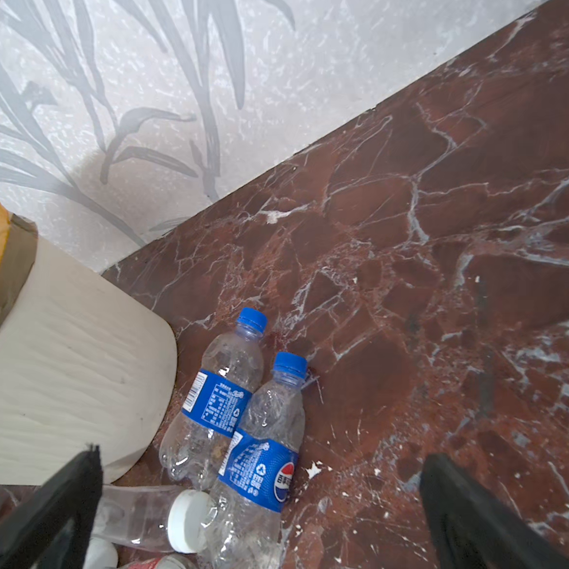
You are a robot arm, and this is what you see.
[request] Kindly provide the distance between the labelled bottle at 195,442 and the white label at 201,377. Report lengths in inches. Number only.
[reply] 2.0
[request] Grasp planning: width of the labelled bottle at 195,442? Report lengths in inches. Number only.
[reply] 2.1
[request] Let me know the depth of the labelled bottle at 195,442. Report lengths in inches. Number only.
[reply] 11.3
